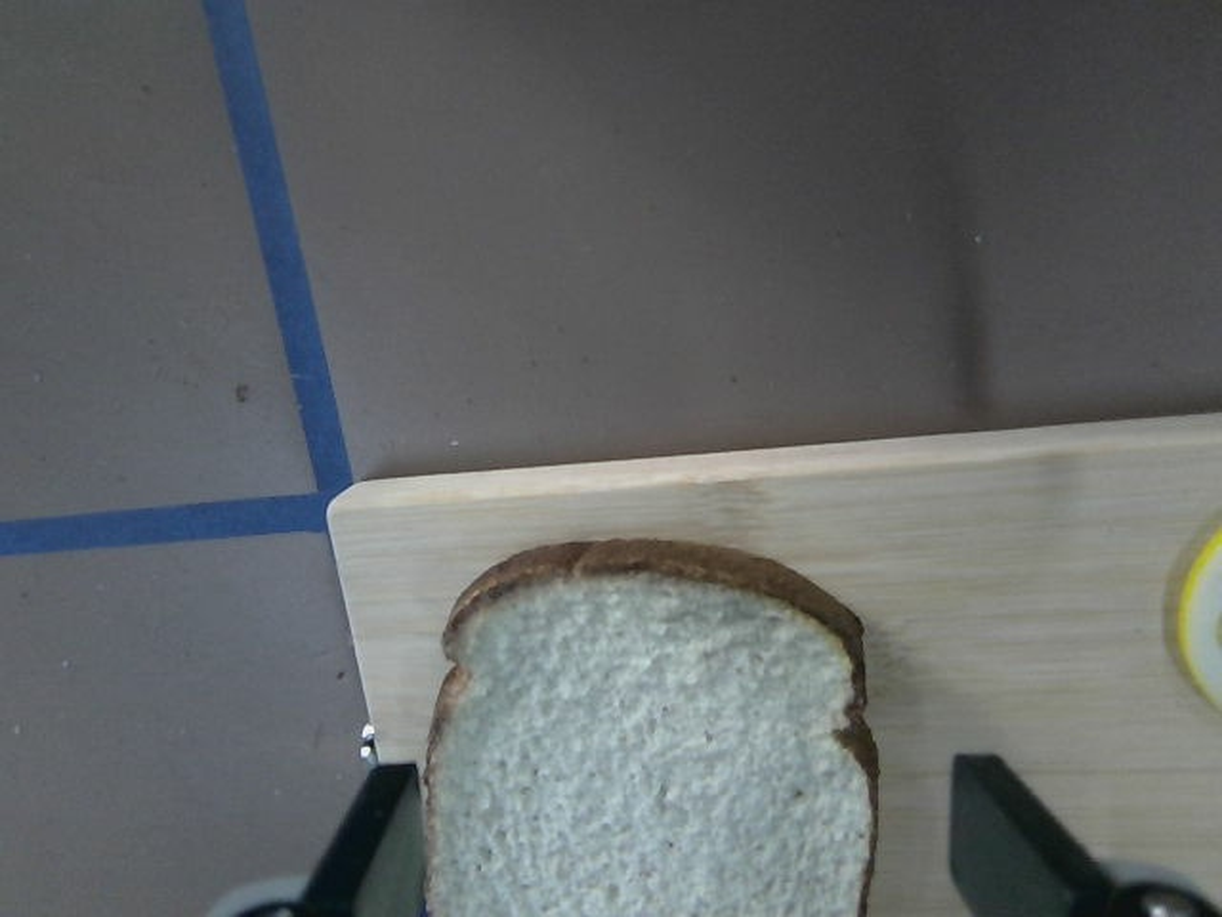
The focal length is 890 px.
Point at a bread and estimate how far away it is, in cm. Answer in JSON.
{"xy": [652, 746], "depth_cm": 19.1}
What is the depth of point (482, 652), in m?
0.192
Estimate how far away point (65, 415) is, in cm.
22.6
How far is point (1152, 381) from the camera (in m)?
0.179
